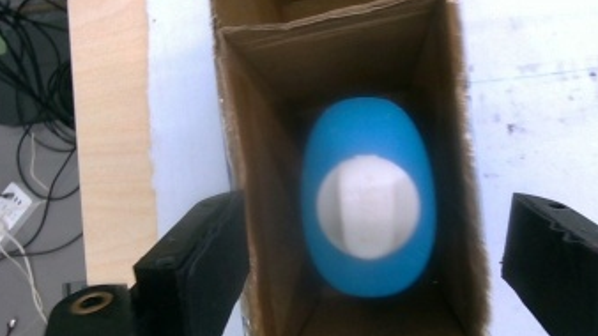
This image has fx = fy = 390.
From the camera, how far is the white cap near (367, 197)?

11.5 cm

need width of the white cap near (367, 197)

3.1 cm

